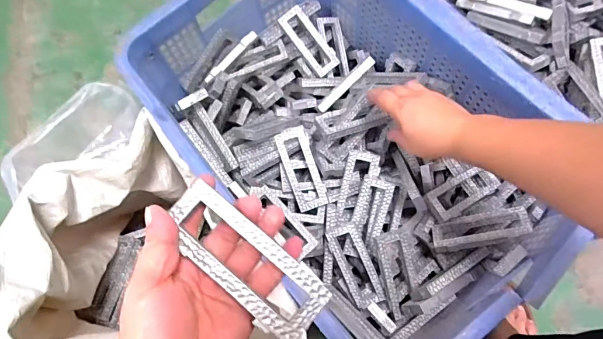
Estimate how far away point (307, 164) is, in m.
0.546
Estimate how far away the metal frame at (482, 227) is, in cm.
49.3
